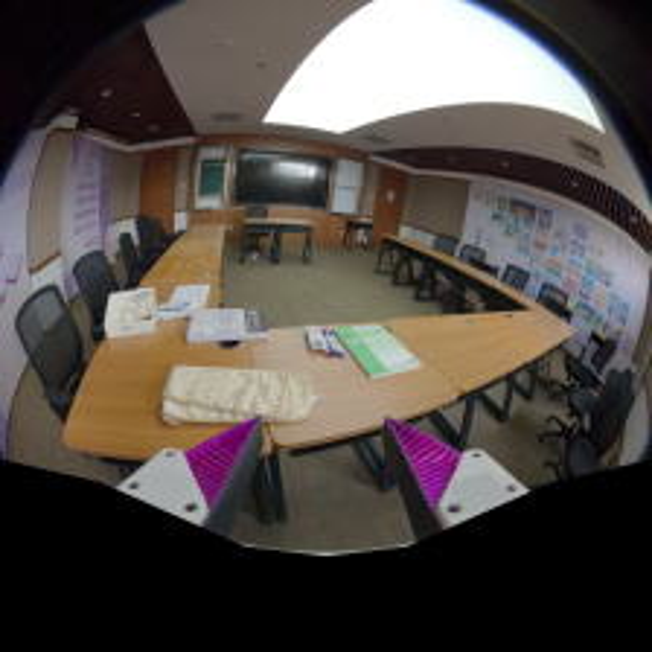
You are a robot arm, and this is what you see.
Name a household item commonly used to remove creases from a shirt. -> An iron
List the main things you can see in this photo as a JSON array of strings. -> ["wooden tables", "black office chairs", "wall screen", "folded cream cloth", "green and white booklet", "pens", "books", "white box", "wall posters", "ceiling light", "gripper fingers"]
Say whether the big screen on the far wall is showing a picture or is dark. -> The screen on the far wall is dark.
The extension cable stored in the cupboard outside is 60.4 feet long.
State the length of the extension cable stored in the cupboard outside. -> 60.4 feet
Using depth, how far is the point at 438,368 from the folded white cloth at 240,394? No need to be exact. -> About 66 centimetres
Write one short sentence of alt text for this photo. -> A fisheye view from a gripper shows a meeting room with wooden tables and black chairs.
